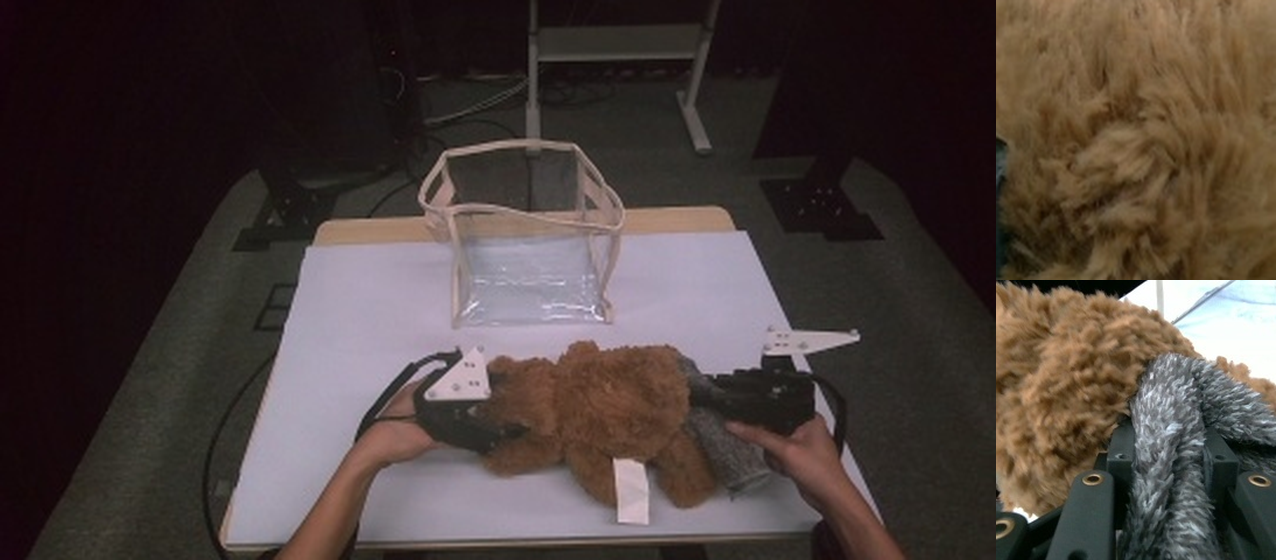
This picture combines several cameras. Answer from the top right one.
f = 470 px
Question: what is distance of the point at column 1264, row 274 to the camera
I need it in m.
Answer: 0.072 meters

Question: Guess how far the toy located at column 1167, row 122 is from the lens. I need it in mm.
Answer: 76 millimeters

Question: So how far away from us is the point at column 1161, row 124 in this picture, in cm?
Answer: 7.6 centimeters

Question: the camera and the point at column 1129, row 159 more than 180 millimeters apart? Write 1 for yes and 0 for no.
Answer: 0

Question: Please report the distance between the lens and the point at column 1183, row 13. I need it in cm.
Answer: 8.1 centimeters

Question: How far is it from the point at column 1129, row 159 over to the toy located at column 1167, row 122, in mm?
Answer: 9 millimeters

